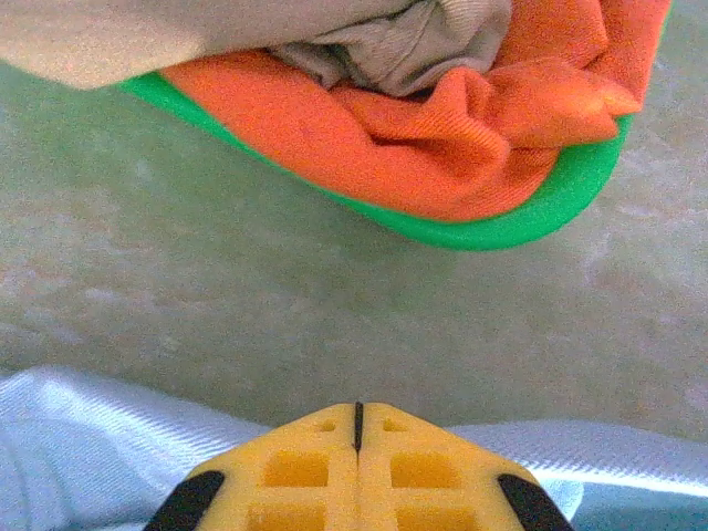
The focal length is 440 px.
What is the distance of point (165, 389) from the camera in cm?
21.5

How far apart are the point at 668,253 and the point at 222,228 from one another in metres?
0.273

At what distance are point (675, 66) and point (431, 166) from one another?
29.0 cm

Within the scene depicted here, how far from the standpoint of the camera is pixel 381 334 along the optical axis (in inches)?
9.27

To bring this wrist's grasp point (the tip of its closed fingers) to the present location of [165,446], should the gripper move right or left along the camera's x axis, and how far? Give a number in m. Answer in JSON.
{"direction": "left", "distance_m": 0.074}

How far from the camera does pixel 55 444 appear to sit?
0.191 meters

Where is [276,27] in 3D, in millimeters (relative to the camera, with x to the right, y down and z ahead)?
(-26, -78, 141)

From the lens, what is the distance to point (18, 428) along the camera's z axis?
0.191 metres

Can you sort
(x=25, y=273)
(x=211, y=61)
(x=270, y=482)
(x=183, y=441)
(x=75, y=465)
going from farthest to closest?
(x=25, y=273)
(x=75, y=465)
(x=183, y=441)
(x=211, y=61)
(x=270, y=482)

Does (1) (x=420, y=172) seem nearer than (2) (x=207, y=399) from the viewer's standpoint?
Yes

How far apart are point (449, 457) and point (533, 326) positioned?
20.0 centimetres

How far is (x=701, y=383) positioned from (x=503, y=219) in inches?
7.89

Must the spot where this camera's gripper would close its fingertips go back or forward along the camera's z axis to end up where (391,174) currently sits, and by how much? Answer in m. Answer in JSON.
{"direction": "forward", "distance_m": 0.041}

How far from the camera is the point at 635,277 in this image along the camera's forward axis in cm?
26.5

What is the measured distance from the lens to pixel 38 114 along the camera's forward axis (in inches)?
9.45

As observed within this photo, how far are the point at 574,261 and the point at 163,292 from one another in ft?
0.776

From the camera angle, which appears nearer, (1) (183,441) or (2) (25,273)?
(1) (183,441)

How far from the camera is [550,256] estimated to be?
0.261 metres

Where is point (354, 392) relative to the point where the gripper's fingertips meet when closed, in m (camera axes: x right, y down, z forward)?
(-0.001, 0.036, 0.131)

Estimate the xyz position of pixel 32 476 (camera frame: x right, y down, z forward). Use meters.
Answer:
(-0.141, 0.093, 0.189)

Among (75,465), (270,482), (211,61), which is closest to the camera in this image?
(270,482)

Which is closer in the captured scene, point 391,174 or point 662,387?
point 391,174

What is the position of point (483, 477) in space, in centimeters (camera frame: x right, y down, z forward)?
(1.9, 3.1, 6.2)

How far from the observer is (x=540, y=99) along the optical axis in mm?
151

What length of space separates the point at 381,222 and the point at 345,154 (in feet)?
0.099

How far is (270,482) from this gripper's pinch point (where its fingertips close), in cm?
3.0

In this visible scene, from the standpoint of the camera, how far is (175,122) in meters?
0.250
